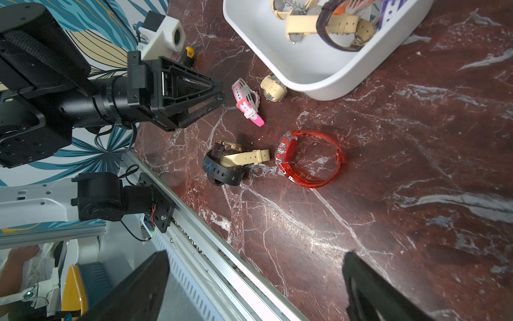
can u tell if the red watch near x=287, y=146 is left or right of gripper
Right
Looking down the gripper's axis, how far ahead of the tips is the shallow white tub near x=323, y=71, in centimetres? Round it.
19 cm
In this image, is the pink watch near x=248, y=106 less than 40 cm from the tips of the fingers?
Yes
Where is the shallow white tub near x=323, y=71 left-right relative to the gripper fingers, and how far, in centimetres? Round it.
Right 9 cm
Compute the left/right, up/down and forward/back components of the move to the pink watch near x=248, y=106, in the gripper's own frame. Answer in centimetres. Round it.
Left 1 cm, up 3 cm, forward 20 cm
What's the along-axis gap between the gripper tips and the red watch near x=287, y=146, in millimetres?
138 mm
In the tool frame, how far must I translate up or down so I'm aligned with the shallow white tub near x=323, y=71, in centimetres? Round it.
Up 8 cm
